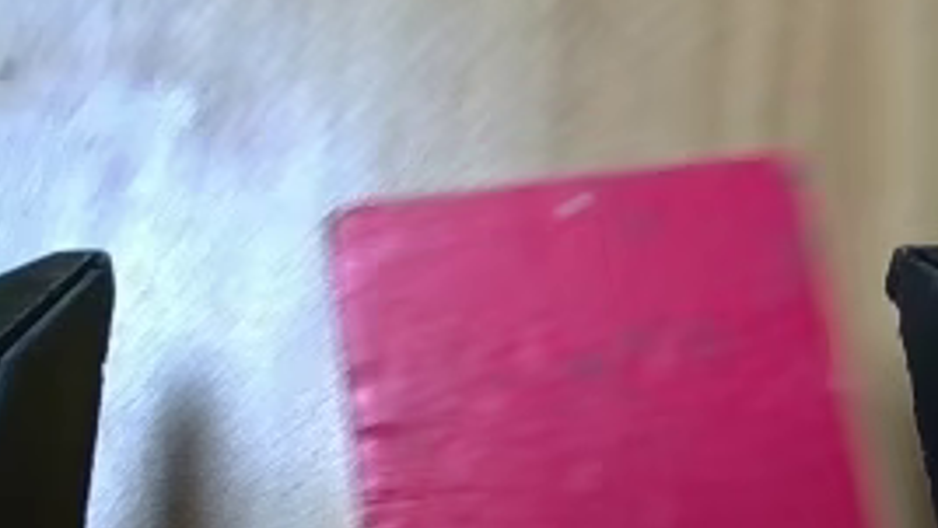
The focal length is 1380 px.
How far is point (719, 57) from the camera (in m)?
0.154
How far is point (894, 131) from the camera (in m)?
0.152
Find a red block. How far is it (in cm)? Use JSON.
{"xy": [610, 424], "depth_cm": 10.4}
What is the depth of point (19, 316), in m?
0.106
